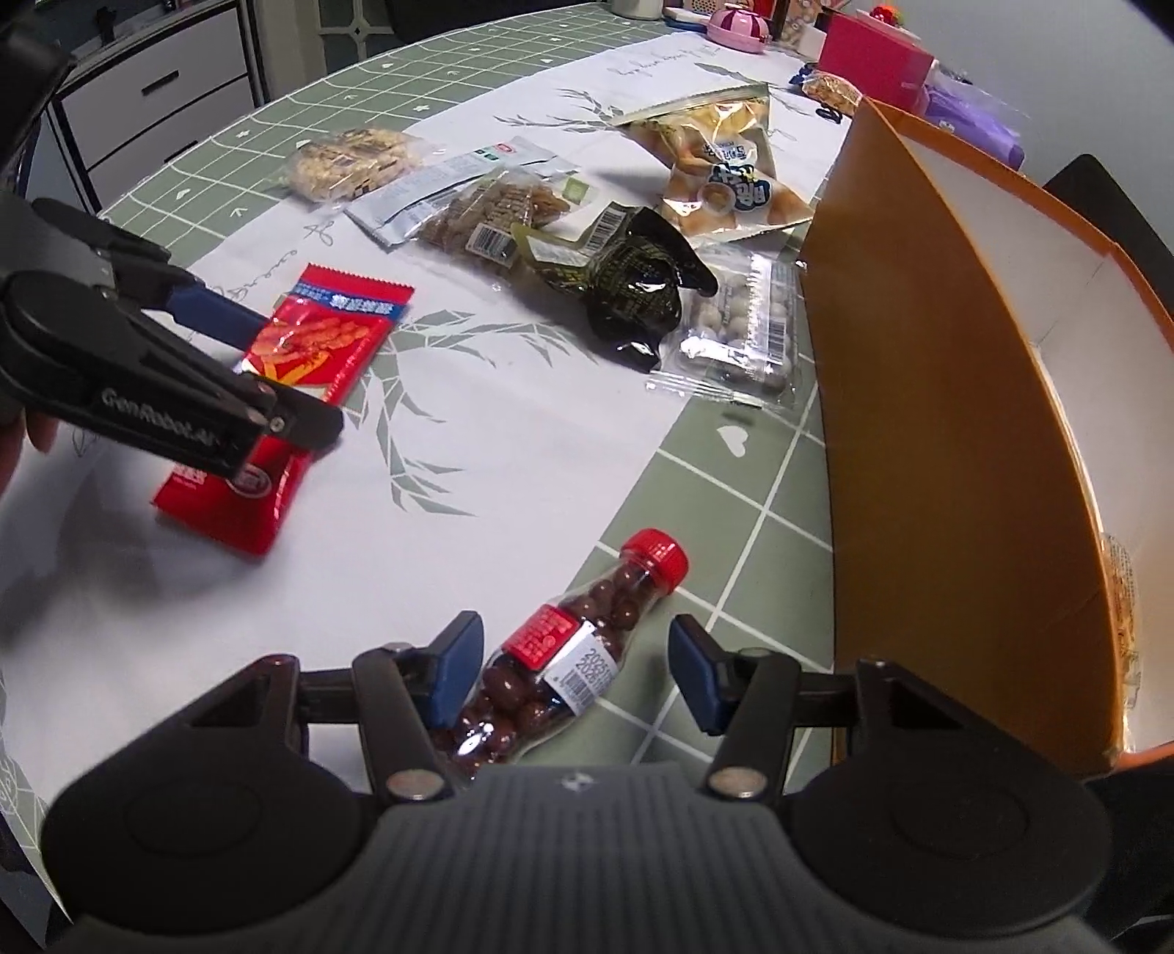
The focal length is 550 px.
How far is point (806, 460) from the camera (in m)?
0.217
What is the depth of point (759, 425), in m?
0.223
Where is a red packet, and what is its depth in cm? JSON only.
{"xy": [332, 323], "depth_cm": 21.5}
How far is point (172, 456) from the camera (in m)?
0.113
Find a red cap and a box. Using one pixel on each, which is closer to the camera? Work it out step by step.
Red cap: at (658, 548), depth ≈ 16.6 cm
Box: at (996, 349), depth ≈ 11.1 cm
Comparison: 11.1 < 16.6
Closer: box
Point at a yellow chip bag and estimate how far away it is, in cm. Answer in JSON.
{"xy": [723, 190], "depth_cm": 26.7}
